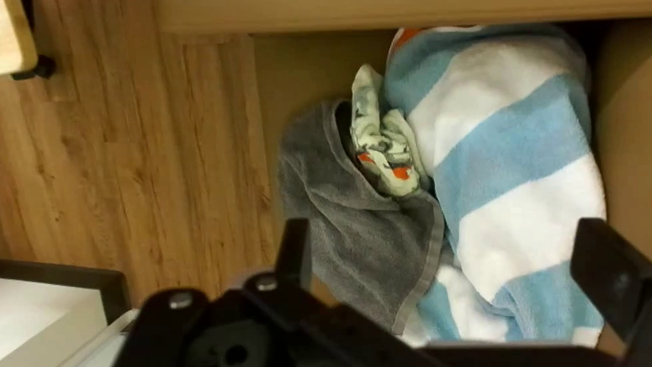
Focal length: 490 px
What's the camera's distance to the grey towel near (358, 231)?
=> Roughly 0.708 m
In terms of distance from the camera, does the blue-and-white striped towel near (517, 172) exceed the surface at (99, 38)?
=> No
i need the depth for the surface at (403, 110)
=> Roughly 0.672 m
